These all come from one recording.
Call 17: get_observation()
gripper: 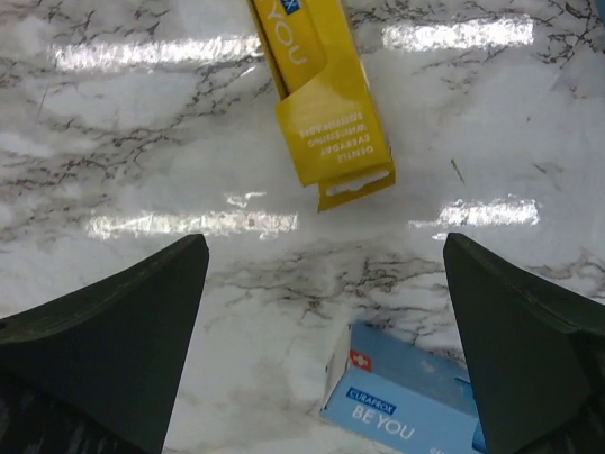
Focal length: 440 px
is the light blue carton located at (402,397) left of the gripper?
Nope
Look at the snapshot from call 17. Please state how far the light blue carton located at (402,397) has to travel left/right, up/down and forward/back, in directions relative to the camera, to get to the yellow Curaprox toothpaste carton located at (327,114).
Left: 3.1 cm, up: 11.9 cm and back: 2.4 cm
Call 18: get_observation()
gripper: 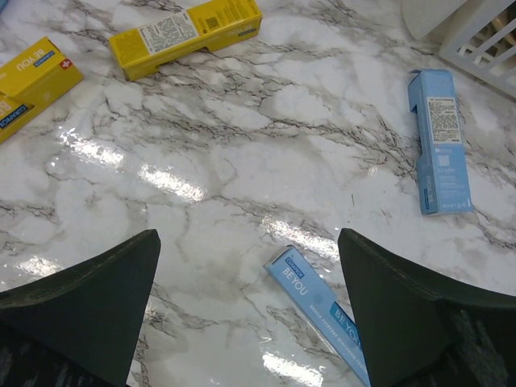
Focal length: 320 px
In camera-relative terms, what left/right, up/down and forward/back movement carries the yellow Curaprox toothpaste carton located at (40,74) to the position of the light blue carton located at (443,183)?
Right: 40.1 cm, down: 10.3 cm and forward: 3.0 cm
